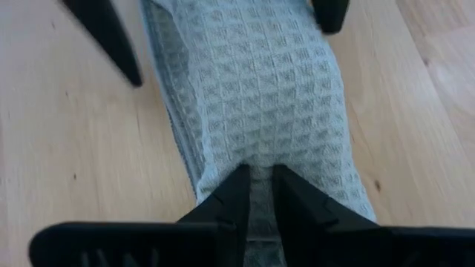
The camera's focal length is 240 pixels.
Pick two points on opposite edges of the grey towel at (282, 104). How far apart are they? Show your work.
Physical size ≈ 8.7 cm
Opposite edges: (173, 131), (343, 90)
Size in pixels = √((343 − 173)² + (131 − 90)²) = 175 px
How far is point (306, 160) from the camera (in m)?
0.100
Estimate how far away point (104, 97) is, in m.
0.135
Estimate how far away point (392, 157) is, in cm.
12.5
